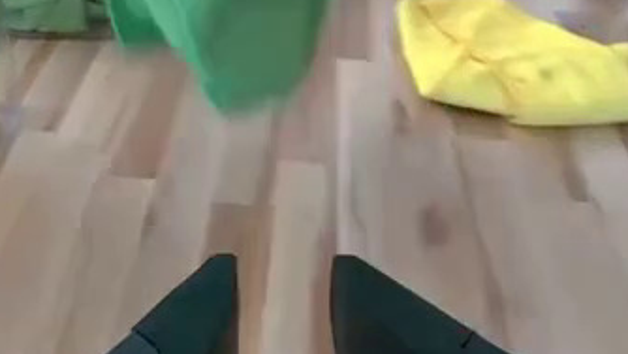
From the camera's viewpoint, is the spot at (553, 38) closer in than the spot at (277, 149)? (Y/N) N.
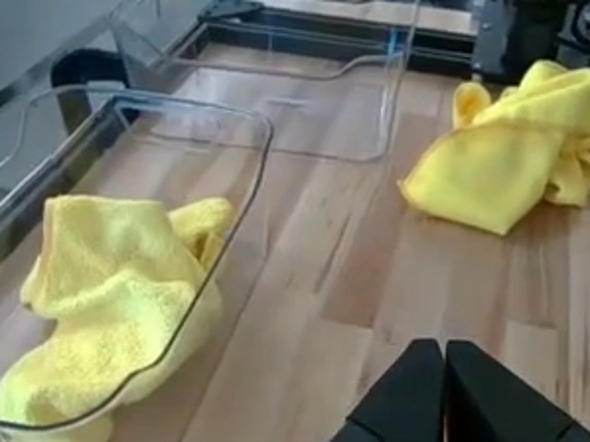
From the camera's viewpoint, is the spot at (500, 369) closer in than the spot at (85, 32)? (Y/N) Y.
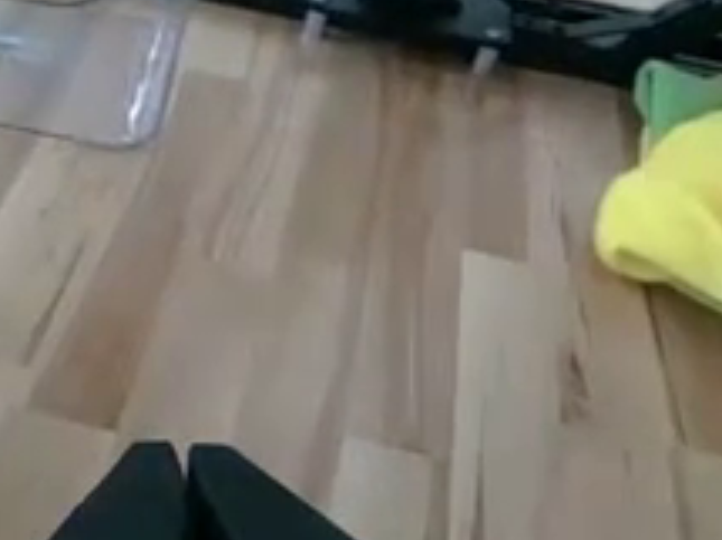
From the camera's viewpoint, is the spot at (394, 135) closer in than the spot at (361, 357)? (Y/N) N.
